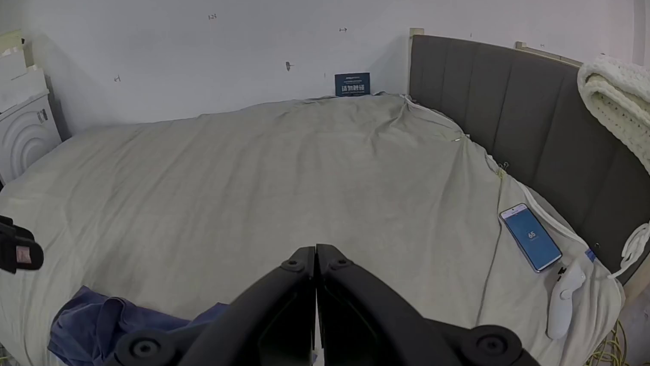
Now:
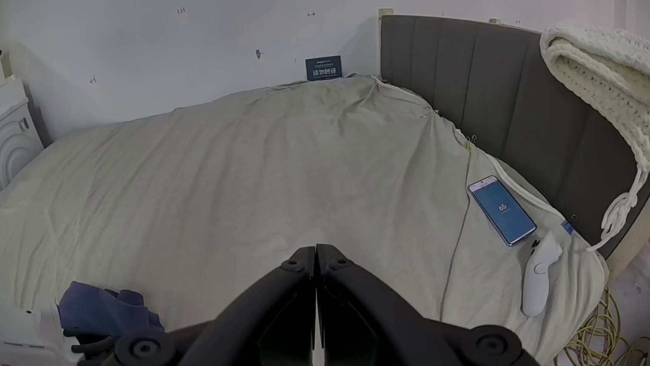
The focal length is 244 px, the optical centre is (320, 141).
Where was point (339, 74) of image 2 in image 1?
[367, 91]
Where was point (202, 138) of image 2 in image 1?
[231, 148]
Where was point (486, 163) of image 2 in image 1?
[517, 190]
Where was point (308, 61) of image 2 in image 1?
[337, 76]
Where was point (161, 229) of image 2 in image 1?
[189, 240]
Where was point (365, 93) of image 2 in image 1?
[396, 113]
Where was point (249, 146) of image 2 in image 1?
[280, 160]
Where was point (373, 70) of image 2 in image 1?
[401, 89]
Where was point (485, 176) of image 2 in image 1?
[516, 204]
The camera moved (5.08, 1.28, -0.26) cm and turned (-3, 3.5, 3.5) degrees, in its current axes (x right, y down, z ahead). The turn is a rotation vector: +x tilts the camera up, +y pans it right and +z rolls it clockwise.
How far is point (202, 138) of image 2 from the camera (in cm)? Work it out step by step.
Same point in image 1: (231, 148)
Lens distortion: too large to triangulate
Depth by eye ≈ 72.2 cm
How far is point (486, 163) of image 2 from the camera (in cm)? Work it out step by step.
Same point in image 1: (517, 190)
Lens distortion: too large to triangulate
Depth by eye ≈ 44.0 cm
